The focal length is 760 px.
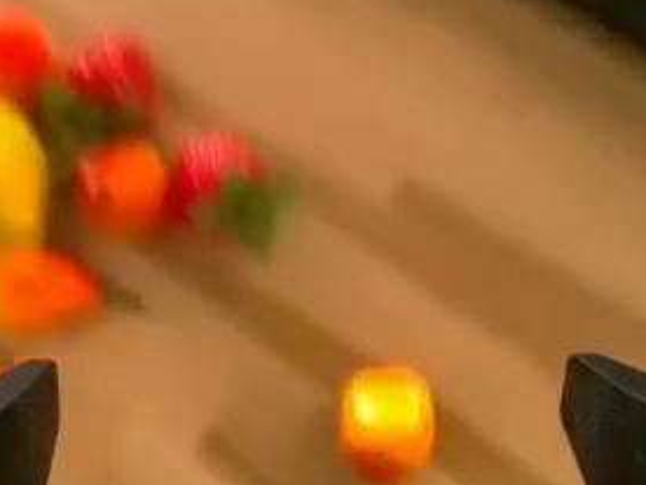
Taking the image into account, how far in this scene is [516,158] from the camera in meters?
0.246

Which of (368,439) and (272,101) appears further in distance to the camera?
(272,101)

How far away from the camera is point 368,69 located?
25.0cm

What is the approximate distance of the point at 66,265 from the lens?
23.2 centimetres

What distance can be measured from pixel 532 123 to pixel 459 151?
24 millimetres

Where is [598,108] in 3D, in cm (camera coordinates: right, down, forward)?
(8.5, -4.2, 24.6)

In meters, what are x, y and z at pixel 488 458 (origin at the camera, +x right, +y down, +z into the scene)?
(0.050, 0.067, 0.239)

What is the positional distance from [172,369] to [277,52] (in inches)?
4.32

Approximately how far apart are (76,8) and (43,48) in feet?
0.086

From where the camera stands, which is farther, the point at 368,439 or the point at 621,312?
the point at 621,312

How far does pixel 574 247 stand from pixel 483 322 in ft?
0.119

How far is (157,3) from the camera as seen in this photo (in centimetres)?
25.4

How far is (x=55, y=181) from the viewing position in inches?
9.34

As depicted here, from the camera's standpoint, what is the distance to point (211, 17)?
25.3cm

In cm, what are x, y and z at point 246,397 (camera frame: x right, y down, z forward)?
(-2.5, 5.0, 24.3)

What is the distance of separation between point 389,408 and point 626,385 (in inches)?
5.04

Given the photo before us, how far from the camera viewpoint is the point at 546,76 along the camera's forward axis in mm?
247

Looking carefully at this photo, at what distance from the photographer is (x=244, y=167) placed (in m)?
0.224

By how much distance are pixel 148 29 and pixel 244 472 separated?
15.0 cm

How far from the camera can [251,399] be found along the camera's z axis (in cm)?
24.3

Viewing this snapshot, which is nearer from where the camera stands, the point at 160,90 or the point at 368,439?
the point at 368,439
